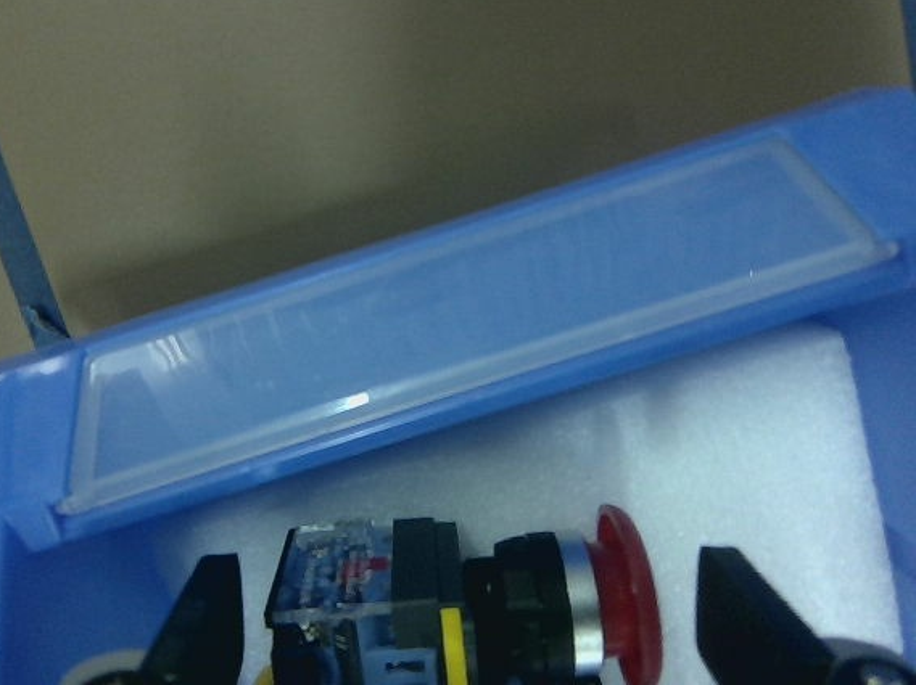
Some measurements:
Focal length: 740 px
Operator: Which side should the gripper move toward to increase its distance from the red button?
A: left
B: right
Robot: A
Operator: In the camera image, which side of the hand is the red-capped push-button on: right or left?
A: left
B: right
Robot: B
